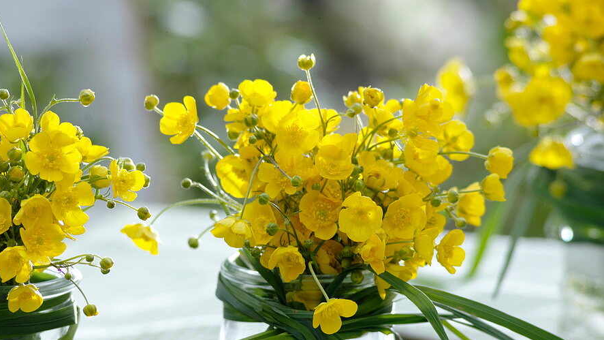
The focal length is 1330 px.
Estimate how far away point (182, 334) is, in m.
0.80
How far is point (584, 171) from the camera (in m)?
0.73
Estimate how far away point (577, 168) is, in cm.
73.4
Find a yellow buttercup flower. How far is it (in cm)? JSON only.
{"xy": [539, 100], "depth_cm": 71.6}
